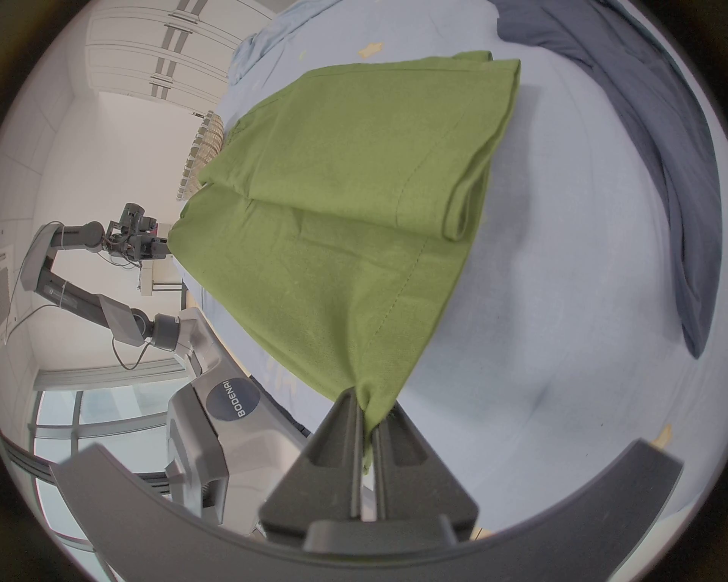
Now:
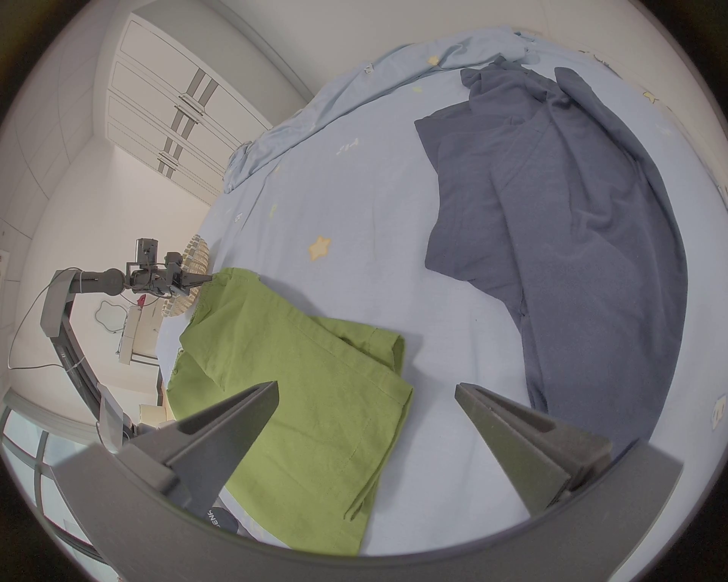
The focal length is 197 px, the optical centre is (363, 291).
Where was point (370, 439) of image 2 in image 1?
[483, 121]
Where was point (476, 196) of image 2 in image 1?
out of view
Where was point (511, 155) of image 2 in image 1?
out of view
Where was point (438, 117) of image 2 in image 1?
out of view
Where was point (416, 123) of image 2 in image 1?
out of view
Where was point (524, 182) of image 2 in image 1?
out of view
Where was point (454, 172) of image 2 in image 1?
out of view
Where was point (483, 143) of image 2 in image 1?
out of view
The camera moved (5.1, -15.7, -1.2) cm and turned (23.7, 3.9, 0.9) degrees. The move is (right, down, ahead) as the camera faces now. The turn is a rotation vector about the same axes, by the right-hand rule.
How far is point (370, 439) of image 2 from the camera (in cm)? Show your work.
Match in image 1: (483, 121)
Lens distortion: too large to triangulate
Estimated depth ≈ 11.9 cm
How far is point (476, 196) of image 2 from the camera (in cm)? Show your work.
Match in image 1: out of view, so can't triangulate
Estimated depth ≈ 15.1 cm
